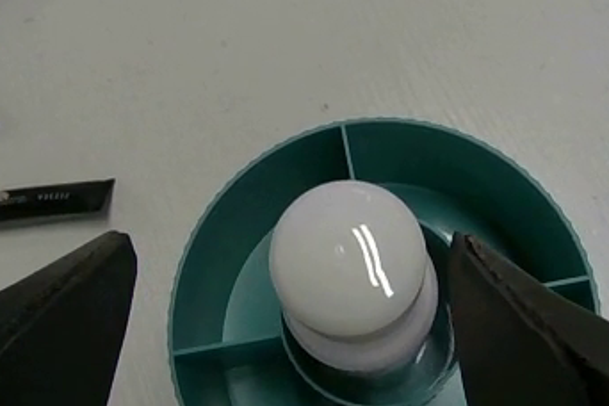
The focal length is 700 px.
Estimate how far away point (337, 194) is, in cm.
16.0
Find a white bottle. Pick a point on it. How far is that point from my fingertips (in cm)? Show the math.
Where the fingertips would meet: at (289, 252), depth ≈ 14.9 cm
White bottle: at (355, 267), depth ≈ 15.2 cm
Ahead = object depth - fingertip depth = 15.2 - 14.9 = 0.3 cm
Right of the fingertips ≈ 1.4 cm
Down from the fingertips ≈ 0.4 cm
Straight-line distance = sqrt(ahead^2 + right^2 + down^2) = sqrt(0.3^2 + 1.4^2 + 0.4^2) = 1.5 cm
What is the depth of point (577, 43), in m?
0.369
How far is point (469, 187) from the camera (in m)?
0.279
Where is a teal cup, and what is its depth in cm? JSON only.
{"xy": [216, 399], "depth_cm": 27.0}
